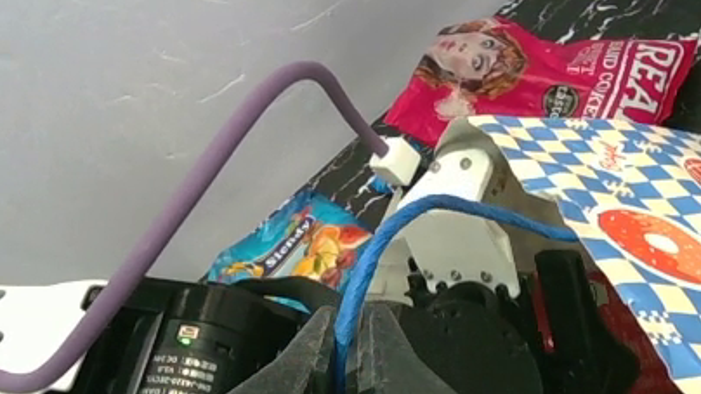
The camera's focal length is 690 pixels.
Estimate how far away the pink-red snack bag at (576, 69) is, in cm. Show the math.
Physical span ≈ 25.5 cm
Opposite edges: (408, 85), (695, 59)
Span in the image = √((695 − 408)² + (85 − 59)²) = 288 px
Depth = focal length × physical span / span in the image = 690 × 25.5 / 288 = 61.1 cm
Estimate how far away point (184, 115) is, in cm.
74.2
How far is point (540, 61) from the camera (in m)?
0.615
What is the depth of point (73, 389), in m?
0.248
